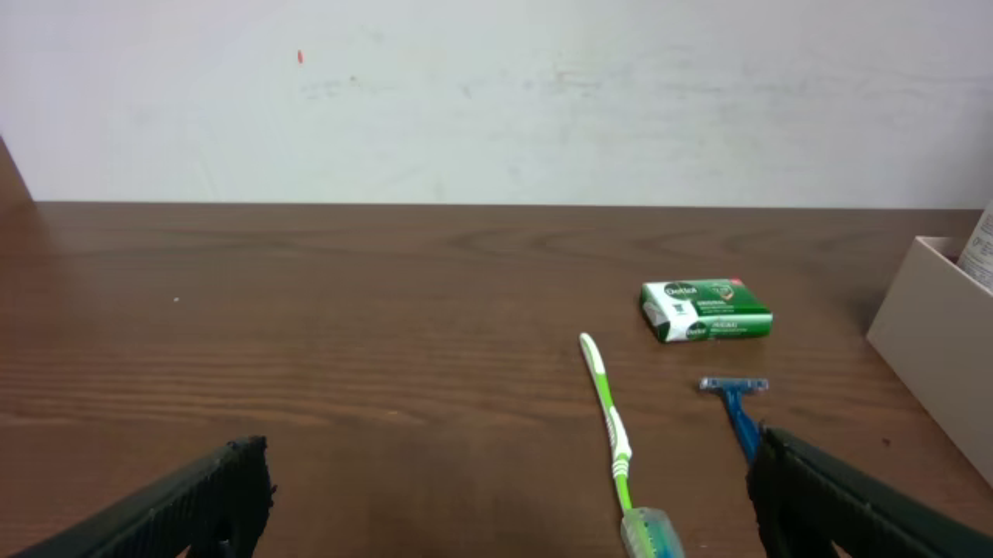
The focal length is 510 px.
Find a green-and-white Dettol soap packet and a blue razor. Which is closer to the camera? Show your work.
Green-and-white Dettol soap packet: pixel (708, 309), depth ≈ 38.5 cm
Blue razor: pixel (733, 388), depth ≈ 33.9 cm
Comparison: 33.9 < 38.5
Closer: blue razor
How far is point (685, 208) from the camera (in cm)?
62.0
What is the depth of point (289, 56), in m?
0.520
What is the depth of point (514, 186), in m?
0.606
